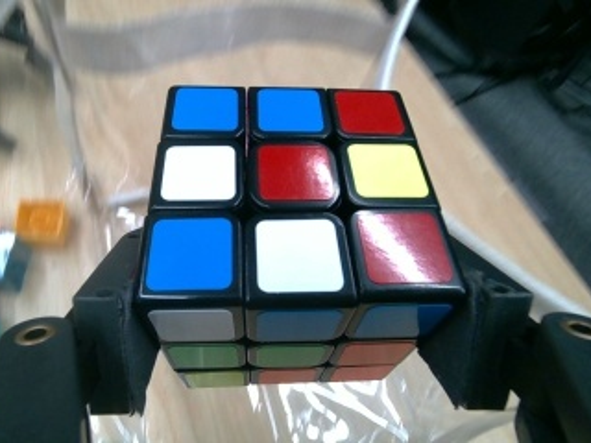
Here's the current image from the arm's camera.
The breadth of the colour cube near <300, 274> is about 56mm.
